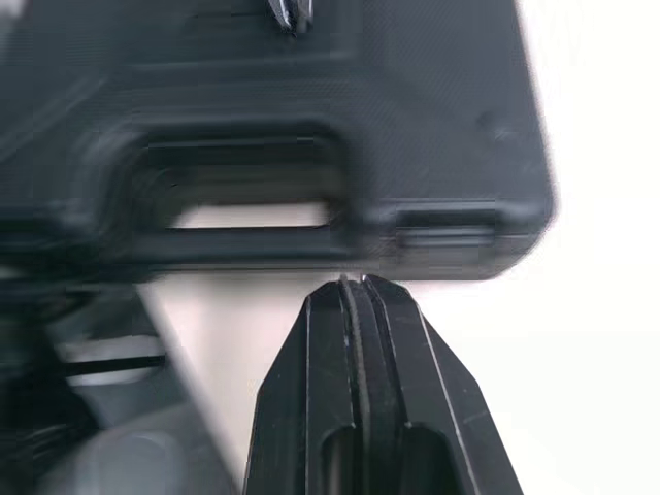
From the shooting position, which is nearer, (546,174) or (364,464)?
(364,464)

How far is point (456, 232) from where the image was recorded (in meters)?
0.145

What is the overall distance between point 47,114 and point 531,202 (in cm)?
18.3

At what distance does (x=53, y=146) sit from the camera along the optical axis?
153mm

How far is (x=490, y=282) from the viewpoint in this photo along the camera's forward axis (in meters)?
0.180

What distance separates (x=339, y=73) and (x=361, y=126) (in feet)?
0.081

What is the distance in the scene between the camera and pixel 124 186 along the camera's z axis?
0.523 ft

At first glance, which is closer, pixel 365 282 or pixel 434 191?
pixel 365 282

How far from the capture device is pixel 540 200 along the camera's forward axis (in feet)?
0.447

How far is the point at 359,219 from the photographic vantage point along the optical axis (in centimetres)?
14.1

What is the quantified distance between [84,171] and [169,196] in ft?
0.133

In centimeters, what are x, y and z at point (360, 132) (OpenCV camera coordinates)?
(1.1, -4.1, 14.7)

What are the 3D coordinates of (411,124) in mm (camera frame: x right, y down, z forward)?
(29, -44, 147)

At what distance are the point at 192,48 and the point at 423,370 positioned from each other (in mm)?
159

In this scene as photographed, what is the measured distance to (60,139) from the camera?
0.154 meters

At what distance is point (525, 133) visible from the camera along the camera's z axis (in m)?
0.145

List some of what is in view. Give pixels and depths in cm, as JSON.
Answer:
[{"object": "case", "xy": [413, 124], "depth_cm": 14.7}]

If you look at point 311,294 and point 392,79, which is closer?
point 311,294
